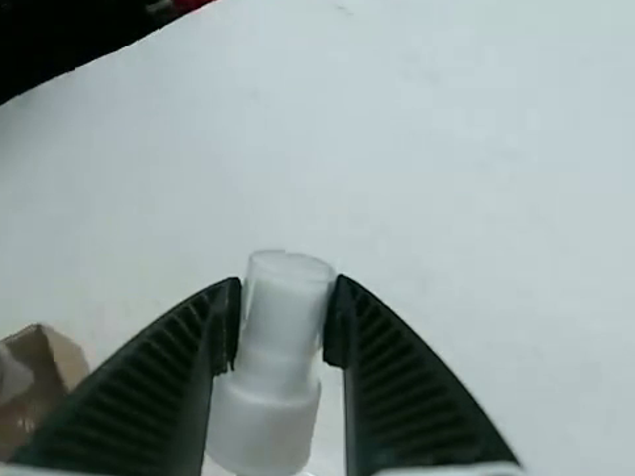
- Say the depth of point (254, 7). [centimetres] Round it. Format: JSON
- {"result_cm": 50}
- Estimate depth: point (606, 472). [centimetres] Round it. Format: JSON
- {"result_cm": 31}
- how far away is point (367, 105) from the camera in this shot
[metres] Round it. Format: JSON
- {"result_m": 0.44}
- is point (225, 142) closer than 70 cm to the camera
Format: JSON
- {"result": true}
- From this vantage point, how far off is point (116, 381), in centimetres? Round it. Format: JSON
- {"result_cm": 10}
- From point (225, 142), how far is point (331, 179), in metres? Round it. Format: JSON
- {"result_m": 0.09}
